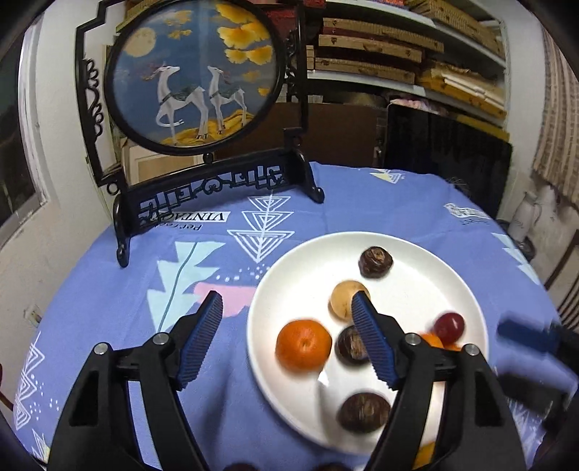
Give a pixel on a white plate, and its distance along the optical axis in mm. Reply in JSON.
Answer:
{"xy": [416, 261], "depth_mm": 258}

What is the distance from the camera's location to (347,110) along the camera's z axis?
93.2 centimetres

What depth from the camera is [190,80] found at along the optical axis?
0.855 feet

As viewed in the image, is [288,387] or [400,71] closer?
[288,387]

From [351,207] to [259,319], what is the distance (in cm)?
29.3

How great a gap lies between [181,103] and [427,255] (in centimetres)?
42.4

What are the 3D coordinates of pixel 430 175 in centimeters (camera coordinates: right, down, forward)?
(45.2, -19.7, 57.0)

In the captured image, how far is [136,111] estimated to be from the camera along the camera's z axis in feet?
0.80

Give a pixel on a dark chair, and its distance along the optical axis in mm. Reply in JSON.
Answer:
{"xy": [445, 152], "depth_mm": 881}

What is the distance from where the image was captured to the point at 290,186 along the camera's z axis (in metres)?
0.48

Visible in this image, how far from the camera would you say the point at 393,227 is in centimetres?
35.3

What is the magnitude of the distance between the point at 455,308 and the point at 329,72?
3.606ft

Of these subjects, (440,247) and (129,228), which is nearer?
(440,247)

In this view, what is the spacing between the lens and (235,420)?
0.14 meters

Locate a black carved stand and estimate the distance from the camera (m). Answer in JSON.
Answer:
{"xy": [202, 188], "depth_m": 0.376}

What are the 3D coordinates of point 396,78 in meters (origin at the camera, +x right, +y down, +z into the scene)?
(0.560, -0.811, 0.807)

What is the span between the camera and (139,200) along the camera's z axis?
0.32 m

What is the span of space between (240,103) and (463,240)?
0.46 metres

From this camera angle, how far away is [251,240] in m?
0.33

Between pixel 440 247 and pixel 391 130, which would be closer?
pixel 440 247
